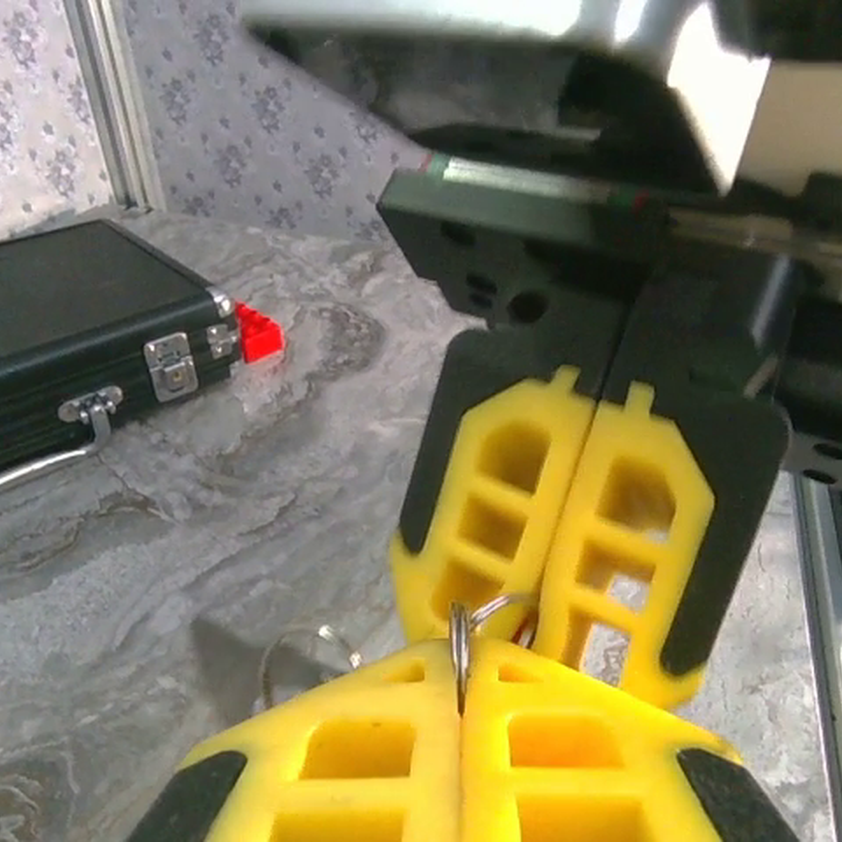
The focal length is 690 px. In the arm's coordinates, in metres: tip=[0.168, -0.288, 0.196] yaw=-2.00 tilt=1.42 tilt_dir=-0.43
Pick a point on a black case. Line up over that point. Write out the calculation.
Black case: pixel (20, 342)
Where the gripper would land: below the image
Gap right in the image ≈ -0.242 m
Gap up in the image ≈ 0.279 m
Image right, in the arm's axes = (cos(yaw), sin(yaw)) = (cos(-2.00), sin(-2.00)) = (-0.416, -0.909)
Image up, in the arm's axes = (-sin(yaw), cos(yaw)) = (0.909, -0.416)
Move = gap right × image right + gap up × image up = -0.242 × (-0.416, -0.909) + 0.279 × (0.909, -0.416) = (0.354, 0.104) m
Goal = tip + move = (0.168, -0.288) + (0.354, 0.104) = (0.522, -0.184) m
Distance to move = √(0.354² + 0.104²) = 0.369 m
Lined up before the move (within 0.02 m)? 0.369 ≥ 0.02, so no
